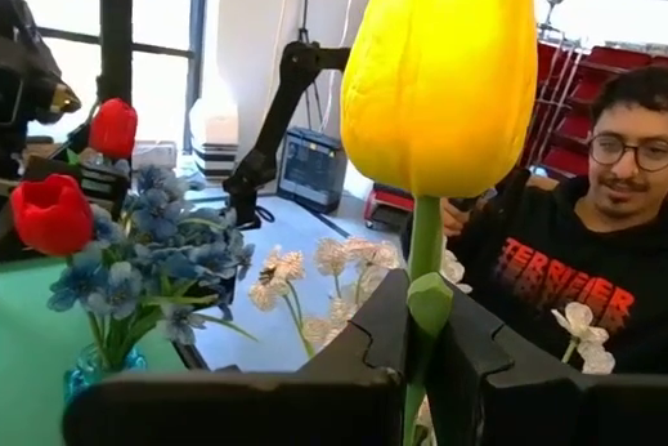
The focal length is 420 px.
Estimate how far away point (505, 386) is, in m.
0.054
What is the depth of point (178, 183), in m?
0.324
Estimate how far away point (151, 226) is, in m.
0.292
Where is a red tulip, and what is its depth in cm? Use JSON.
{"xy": [50, 203], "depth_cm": 22.6}
